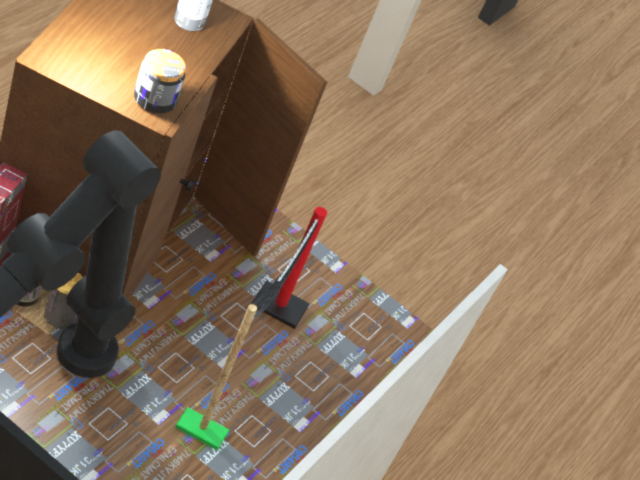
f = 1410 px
How far is the spot at pixel (505, 312) located from the jar seen at (160, 81)? In m, please. A rough figure will do.
Answer: about 1.9 meters
The spot at pixel (310, 147) and the spot at pixel (201, 418): distance? In m, please. A rough figure will do.
Answer: about 1.7 meters
Order the jar seen at (160, 81) and the spot at pixel (196, 188) by distance to the camera: which is closest?
Answer: the jar seen at (160, 81)
Does the spot at pixel (183, 42) fall at a range of less than 2 meters from the camera? Return a boolean.
Answer: false
Estimate depth: the spot at pixel (201, 418). In m, please. A rough figure will do.
Answer: about 2.9 meters
Calculate the distance from the spot at pixel (598, 199) to the spot at pixel (196, 188). In m, please. A rough figure will do.
Answer: about 1.9 meters
